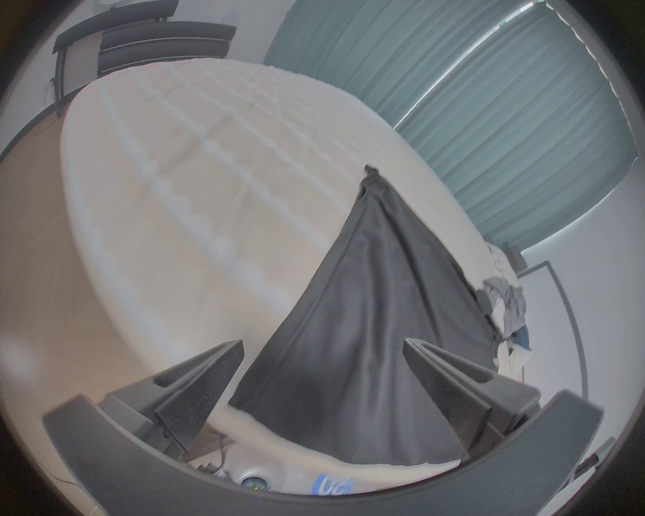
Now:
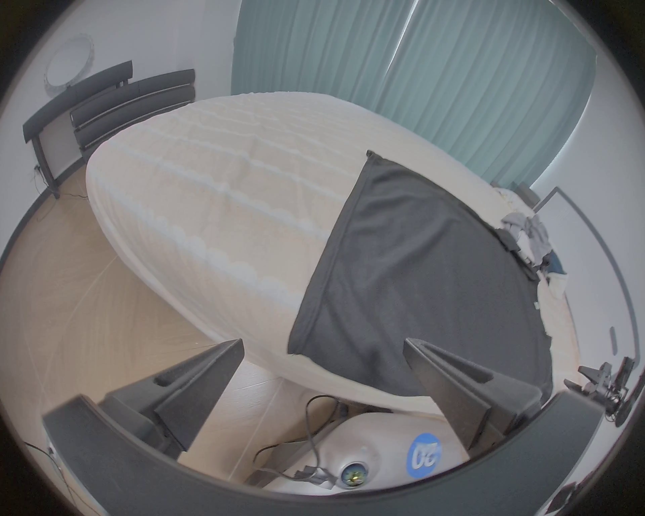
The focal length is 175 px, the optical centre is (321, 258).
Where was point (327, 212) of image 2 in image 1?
[259, 236]
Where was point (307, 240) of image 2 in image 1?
[209, 273]
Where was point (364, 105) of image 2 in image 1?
[387, 120]
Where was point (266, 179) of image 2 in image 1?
[207, 169]
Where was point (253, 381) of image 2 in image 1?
hidden
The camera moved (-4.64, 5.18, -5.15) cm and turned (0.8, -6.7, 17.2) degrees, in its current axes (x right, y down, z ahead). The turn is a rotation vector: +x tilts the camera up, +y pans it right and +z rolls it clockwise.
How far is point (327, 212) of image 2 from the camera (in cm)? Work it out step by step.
In image 1: (259, 236)
Lens distortion: small
Corrected for the turn = (259, 236) rotated by (-0.8, 6.7, -17.2) degrees = (278, 255)
Disparity in x = 278 - 327 = -49 px
Pixels from centre = 278 - 321 = -43 px
Depth = (focal length * move right - pixels from centre * move ahead) / disparity = (175 * (-4.64) - (-43) * (-5.15)) / (-49) = (-812 - 221.45) / (-49) = -1033.45 / (-49) = 21.1 cm
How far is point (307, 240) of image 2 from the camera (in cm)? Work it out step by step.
In image 1: (209, 273)
Lens distortion: too large to triangulate
Depth ≈ 17.2 cm
